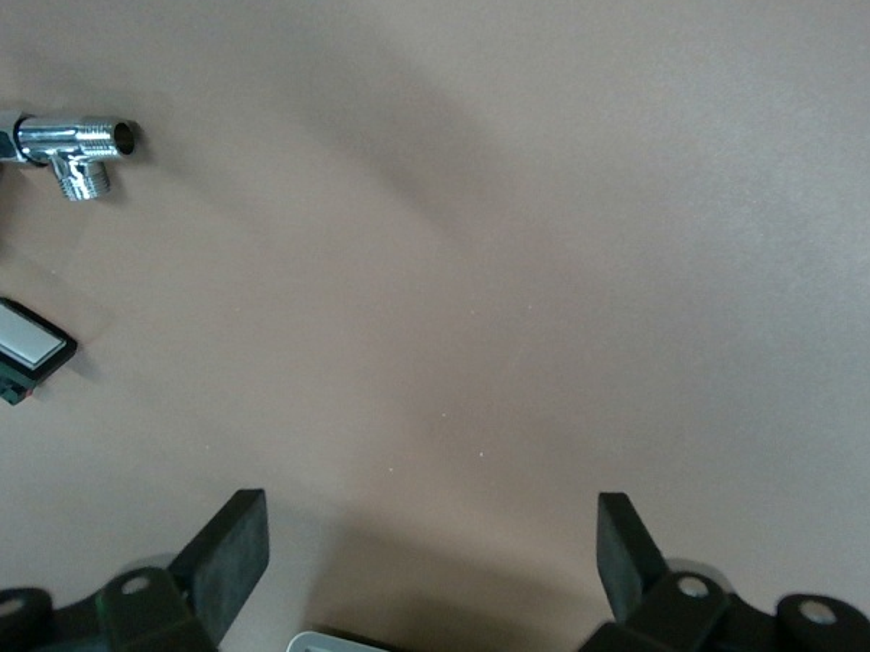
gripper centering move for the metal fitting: 0.168 metres to the left, then 0.129 metres up
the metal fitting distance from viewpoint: 0.251 metres
